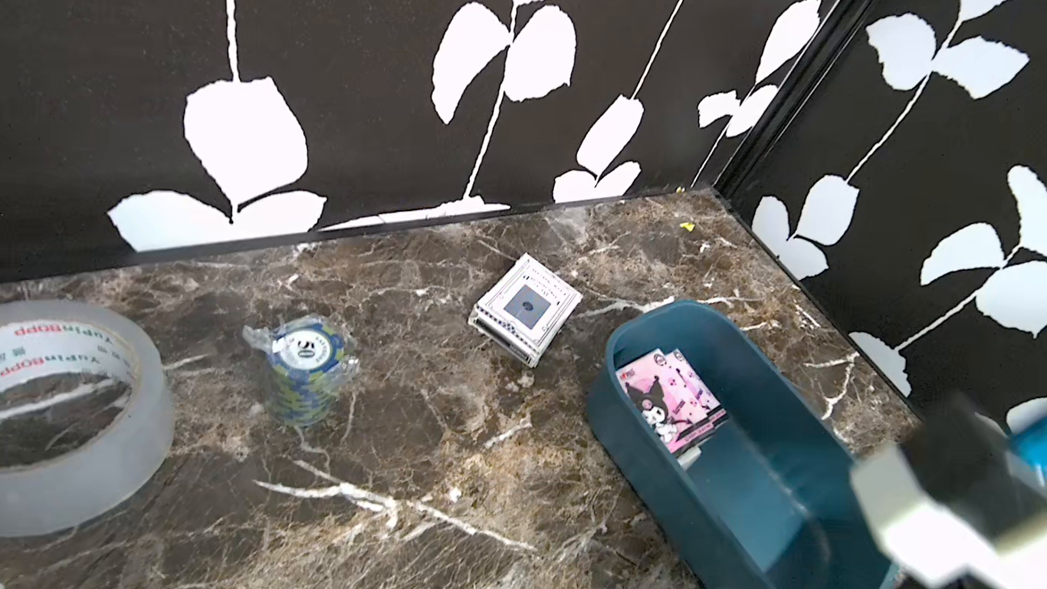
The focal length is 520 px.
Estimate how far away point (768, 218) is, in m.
0.802
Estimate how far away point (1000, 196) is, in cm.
59.1
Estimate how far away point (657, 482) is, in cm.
36.5
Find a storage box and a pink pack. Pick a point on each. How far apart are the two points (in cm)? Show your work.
Storage box: pixel (721, 534), depth ≈ 32.6 cm
Pink pack: pixel (676, 399), depth ≈ 38.3 cm
Gap in the image plane ≈ 7.6 cm
Depth gap = 38.3 − 32.6 = 5.7 cm
Distance = √(gap in the image plane² + depth gap²) = √(7.6² + 5.7²) = 9.5 cm
